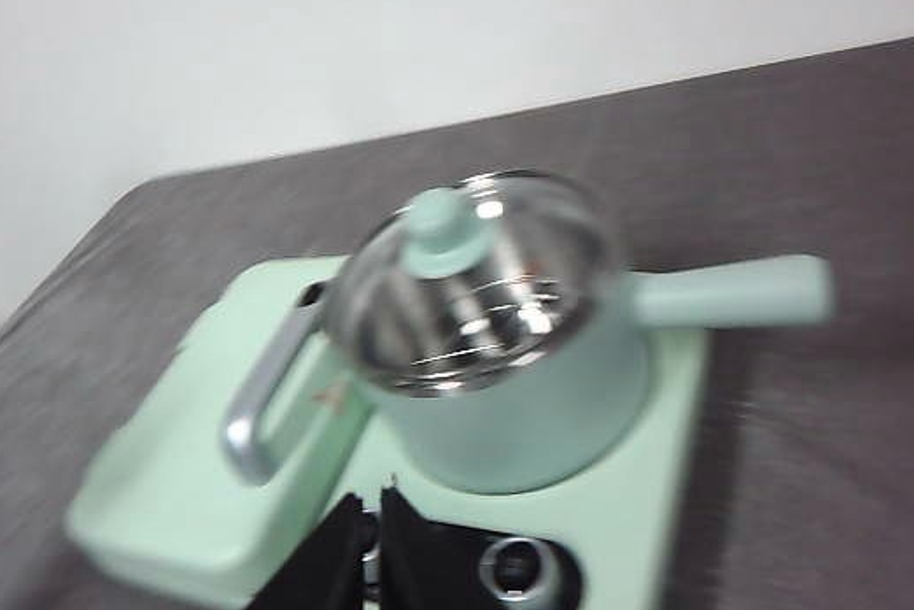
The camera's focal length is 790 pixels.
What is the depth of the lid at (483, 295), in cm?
39.3
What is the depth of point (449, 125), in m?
0.856
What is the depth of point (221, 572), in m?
0.420
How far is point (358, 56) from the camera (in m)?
0.847
